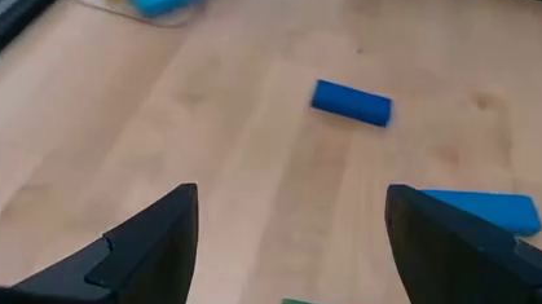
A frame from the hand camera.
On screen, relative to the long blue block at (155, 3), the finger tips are lower.
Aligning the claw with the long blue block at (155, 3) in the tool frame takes 11 centimetres to the left and 4 centimetres up.
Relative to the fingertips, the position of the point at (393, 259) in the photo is lower.
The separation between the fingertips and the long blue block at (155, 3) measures 39 centimetres.
